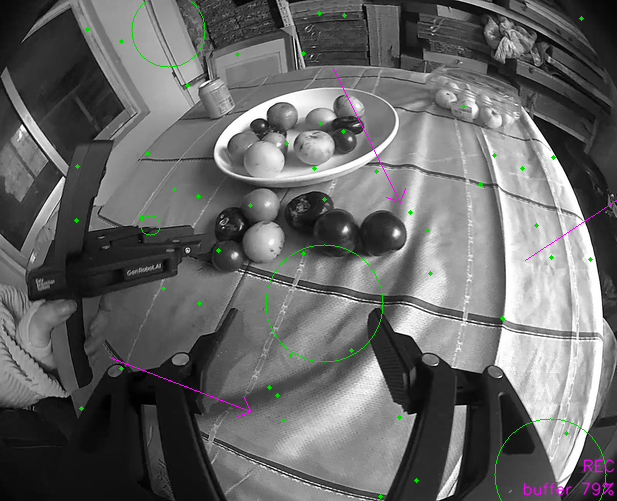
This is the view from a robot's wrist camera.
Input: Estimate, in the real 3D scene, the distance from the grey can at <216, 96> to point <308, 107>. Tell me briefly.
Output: It's about 21.6 cm.
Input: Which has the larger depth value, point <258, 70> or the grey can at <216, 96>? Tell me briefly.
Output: Point <258, 70> is deeper.
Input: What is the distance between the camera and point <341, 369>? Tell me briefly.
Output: Somewhere near 16.2 cm.
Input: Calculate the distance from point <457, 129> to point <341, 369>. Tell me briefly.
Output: approx 36.8 cm
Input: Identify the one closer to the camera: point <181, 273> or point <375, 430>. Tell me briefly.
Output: Looks like point <375, 430>.
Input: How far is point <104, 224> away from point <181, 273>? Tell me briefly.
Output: Best guess: 28.5 cm.
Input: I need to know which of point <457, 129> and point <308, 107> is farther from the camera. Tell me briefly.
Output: Point <308, 107> is deeper.
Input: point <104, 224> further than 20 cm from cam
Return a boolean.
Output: true
